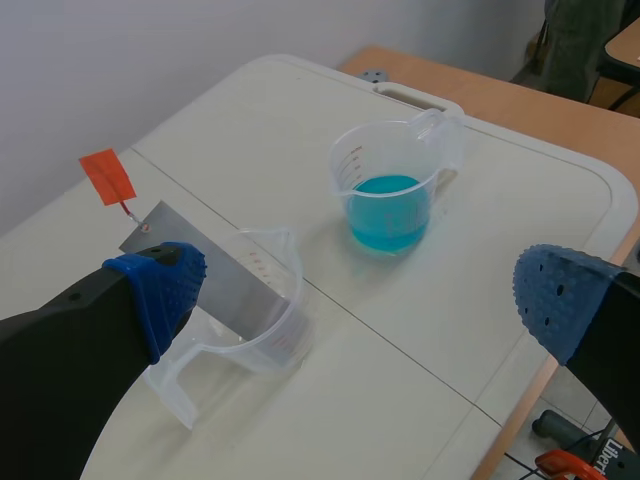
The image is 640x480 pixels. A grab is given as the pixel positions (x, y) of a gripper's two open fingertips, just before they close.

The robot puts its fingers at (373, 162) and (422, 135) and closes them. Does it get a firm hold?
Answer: No

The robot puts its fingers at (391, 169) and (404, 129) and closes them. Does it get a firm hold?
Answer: Yes

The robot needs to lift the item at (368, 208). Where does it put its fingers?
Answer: [[338, 223], [436, 182]]

